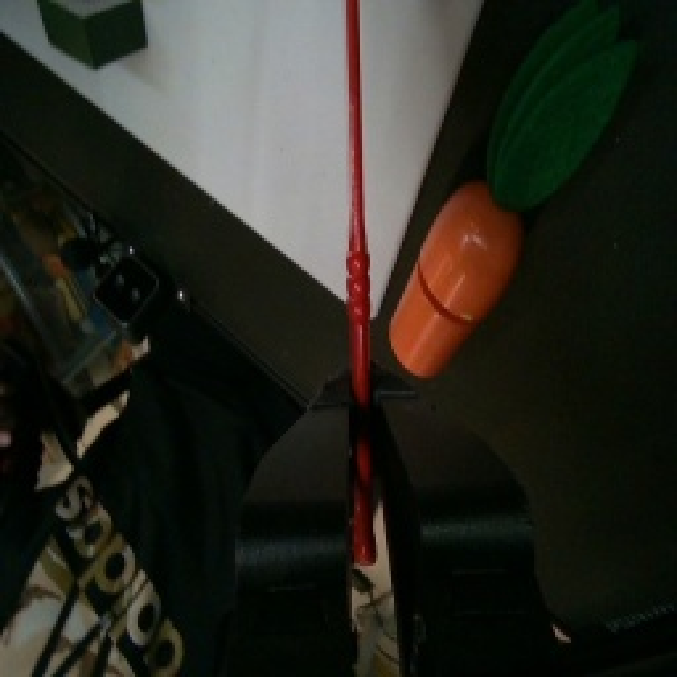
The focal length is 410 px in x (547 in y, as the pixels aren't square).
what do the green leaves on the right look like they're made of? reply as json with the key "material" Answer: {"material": "felt"}
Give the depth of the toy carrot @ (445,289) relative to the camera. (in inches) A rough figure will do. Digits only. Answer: 7
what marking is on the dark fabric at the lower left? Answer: shiny gold lettering
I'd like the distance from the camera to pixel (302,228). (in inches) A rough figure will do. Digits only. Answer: 10
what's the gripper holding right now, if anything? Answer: it's holding a thin red stick between its black jaws.
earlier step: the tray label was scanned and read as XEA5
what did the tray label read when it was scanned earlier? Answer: XEA5
